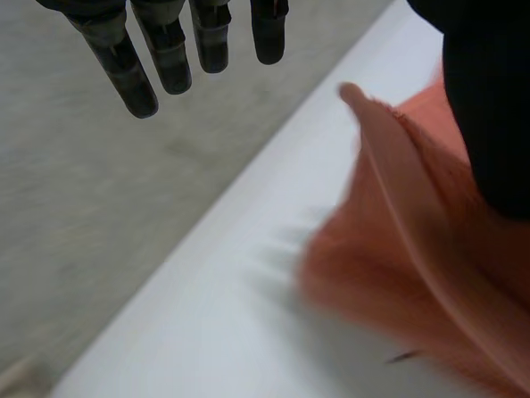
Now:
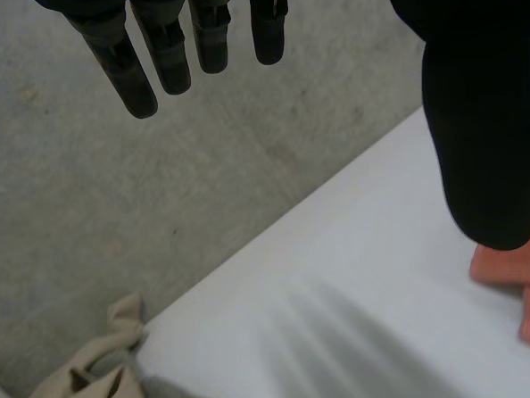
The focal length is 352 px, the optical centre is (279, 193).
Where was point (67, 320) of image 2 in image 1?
out of view
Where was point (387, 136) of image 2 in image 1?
[287, 117]
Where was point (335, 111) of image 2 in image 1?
[223, 99]
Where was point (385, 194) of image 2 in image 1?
[285, 176]
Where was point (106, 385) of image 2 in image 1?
out of view
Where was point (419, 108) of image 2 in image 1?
[316, 84]
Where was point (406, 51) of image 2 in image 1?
[289, 25]
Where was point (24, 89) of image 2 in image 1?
out of view
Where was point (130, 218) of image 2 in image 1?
out of view
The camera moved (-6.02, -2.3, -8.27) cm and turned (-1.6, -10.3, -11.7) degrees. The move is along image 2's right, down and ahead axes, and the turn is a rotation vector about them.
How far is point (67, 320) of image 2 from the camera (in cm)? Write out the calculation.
Same point in image 1: out of view, so can't triangulate
Depth by eye ≈ 58.1 cm
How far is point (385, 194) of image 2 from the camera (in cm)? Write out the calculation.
Same point in image 1: (285, 176)
Lens distortion: small
With the camera's turn undone = (285, 176) rotated by (1.6, 10.3, 11.7) degrees = (353, 174)
Parallax in x = 353 − 385 = -32 px
Pixels from centre = 353 − 279 = 74 px
Depth = (focal length × move right − pixels from centre × move ahead) ÷ parallax = (352 × (-6.02) − 74 × (-8.27)) ÷ (-32) = (-2119.04 − (-611.98)) ÷ (-32) = -1507.06 ÷ (-32) = 47.1 cm
